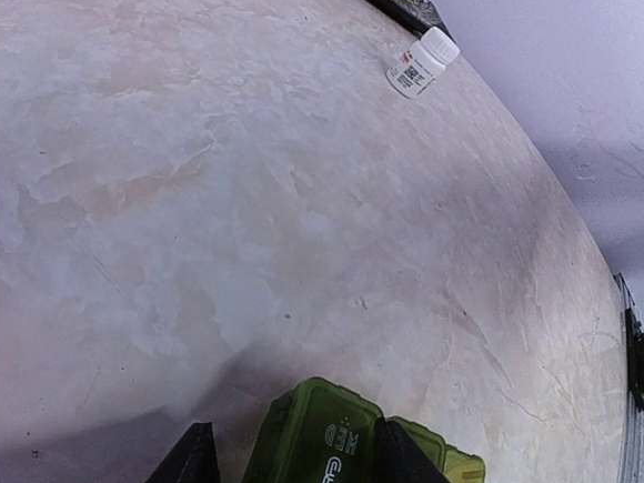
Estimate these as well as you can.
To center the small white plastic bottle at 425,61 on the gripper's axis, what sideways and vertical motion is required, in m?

Right 0.104 m, then up 0.097 m.

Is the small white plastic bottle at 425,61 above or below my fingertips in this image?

Above.

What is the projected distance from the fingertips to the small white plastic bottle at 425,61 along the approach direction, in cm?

23.8 cm.

